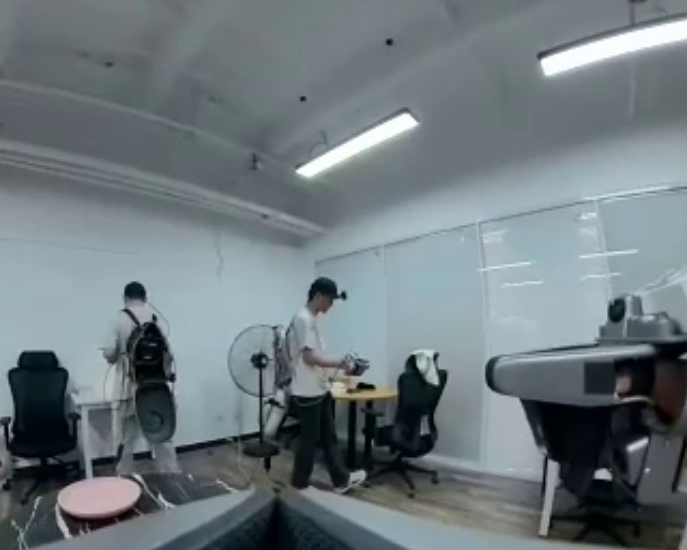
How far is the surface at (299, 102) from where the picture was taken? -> Approx. 324 cm
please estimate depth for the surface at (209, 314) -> Approx. 324 cm
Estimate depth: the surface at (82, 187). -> Approx. 245 cm
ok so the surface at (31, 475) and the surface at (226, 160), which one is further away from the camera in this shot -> The surface at (226, 160)
